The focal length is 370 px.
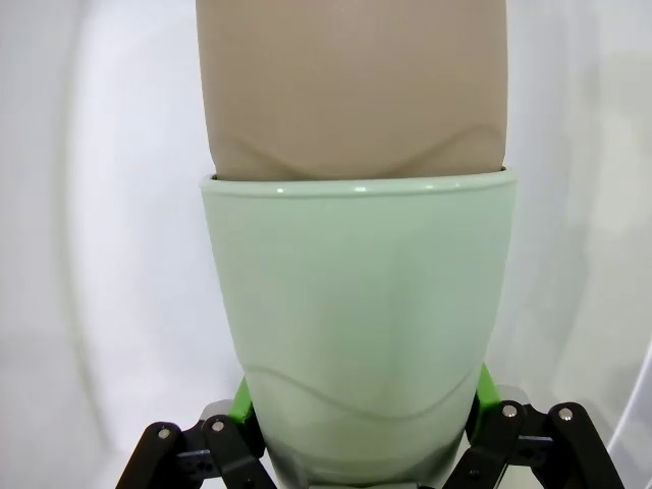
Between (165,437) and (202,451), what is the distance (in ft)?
0.037

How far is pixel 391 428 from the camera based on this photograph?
0.263 feet

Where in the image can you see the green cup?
(357, 326)

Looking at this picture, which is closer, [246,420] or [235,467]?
[235,467]

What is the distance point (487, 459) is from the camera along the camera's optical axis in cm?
7.4

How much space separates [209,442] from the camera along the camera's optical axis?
0.088 m

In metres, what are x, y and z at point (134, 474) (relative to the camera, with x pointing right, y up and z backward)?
(-0.049, -0.057, -0.073)

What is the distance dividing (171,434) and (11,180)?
0.181 m

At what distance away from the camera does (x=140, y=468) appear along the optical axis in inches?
2.93

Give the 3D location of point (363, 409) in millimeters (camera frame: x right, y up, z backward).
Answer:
(8, -35, -77)

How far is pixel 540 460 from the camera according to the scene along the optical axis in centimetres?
8.2

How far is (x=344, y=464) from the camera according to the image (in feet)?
0.283

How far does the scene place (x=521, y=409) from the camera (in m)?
0.090

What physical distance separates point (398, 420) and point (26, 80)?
23.7 centimetres

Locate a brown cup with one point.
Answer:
[351, 83]

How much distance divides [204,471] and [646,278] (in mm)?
254

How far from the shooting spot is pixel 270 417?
0.089 metres
